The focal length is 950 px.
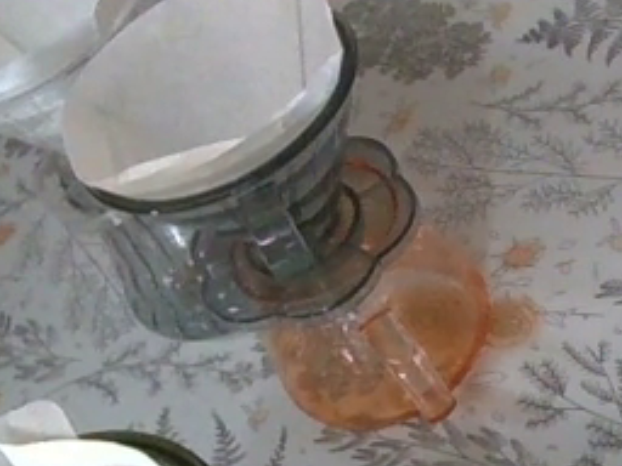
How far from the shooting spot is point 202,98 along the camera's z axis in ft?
1.196

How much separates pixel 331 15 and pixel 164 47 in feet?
0.241

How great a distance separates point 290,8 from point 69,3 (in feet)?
0.434

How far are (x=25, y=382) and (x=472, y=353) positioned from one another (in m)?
0.263

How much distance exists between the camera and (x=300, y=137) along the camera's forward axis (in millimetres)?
308

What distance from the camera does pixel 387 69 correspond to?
586 millimetres

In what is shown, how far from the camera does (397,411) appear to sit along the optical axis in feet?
1.375

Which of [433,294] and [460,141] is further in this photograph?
[460,141]

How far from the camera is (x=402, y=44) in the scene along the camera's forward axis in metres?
0.595

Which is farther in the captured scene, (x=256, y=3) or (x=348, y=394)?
(x=348, y=394)

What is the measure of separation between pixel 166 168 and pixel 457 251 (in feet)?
0.641

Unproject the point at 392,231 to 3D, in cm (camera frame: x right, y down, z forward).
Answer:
(3.2, 0.0, 36.5)

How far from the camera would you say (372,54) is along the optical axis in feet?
1.977

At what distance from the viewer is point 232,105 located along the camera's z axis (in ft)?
1.195

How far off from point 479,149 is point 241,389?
0.576 ft

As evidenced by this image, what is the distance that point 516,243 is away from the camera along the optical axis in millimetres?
454

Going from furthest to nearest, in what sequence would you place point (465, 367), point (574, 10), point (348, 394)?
point (574, 10)
point (348, 394)
point (465, 367)

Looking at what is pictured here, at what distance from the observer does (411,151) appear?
0.530 meters

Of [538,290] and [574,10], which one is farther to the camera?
[574,10]

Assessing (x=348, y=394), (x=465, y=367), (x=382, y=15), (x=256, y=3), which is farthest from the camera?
(x=382, y=15)

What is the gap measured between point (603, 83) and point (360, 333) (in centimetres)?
22.4

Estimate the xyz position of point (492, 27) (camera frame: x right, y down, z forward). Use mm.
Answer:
(109, -124, 567)

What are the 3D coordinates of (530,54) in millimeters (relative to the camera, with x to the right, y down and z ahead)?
(126, -103, 537)
